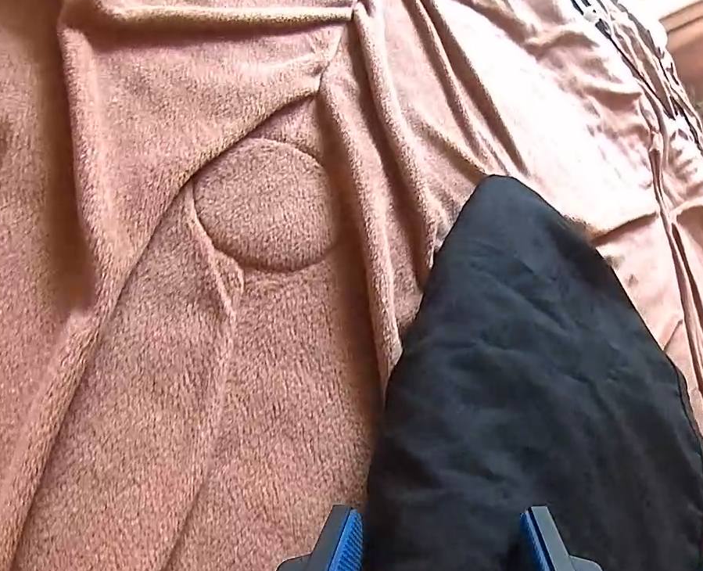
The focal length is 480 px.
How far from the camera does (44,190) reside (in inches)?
4.56

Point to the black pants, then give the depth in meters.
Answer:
(535, 414), 0.141 meters

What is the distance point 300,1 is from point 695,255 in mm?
530

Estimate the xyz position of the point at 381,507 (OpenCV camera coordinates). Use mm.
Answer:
(7, 60, 120)

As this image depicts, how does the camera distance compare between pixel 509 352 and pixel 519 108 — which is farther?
pixel 519 108

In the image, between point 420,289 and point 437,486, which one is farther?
point 420,289

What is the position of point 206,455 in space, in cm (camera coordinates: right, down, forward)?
(-3.9, 4.2, 11.5)

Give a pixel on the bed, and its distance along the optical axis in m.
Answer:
(42, 320), 0.102 m

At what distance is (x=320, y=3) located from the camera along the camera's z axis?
22.4cm

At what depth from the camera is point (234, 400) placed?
0.430 ft

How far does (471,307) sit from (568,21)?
0.42m

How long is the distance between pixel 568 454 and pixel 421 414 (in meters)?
0.05

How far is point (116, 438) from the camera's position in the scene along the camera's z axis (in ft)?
0.34

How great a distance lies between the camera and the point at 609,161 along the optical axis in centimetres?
38.9

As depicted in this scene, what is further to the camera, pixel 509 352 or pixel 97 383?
pixel 509 352

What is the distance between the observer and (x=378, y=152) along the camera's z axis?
195 millimetres

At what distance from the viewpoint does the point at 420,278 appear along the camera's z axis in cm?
18.6

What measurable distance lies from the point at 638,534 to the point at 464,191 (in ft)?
0.57

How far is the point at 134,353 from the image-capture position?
11.7 centimetres
